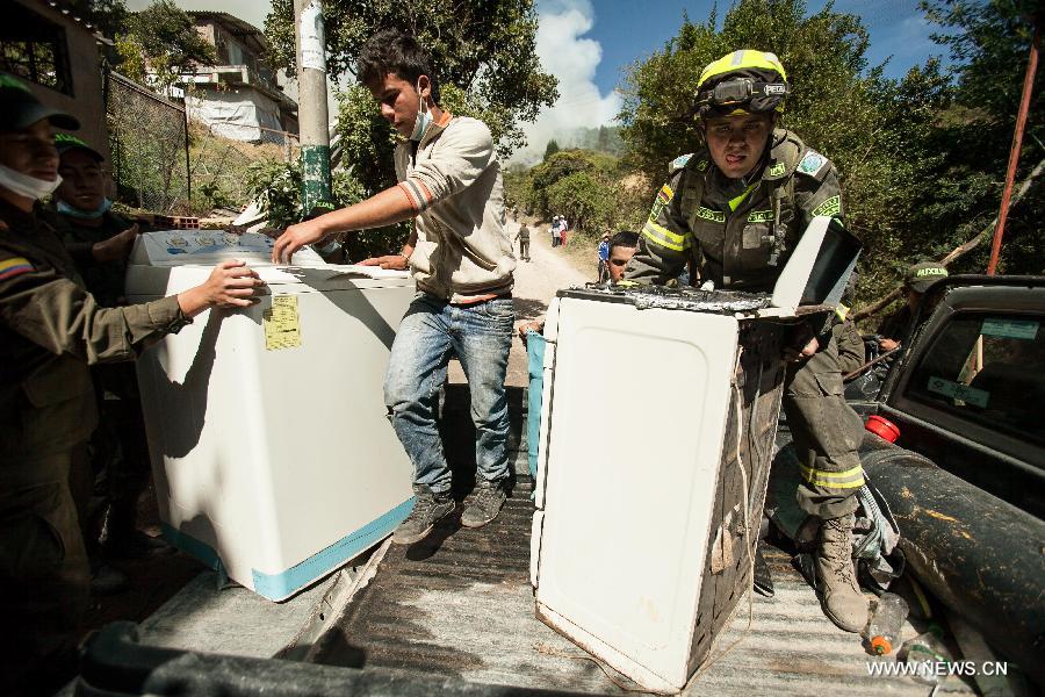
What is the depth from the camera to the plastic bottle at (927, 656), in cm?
166.8
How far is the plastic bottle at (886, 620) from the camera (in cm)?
176.4
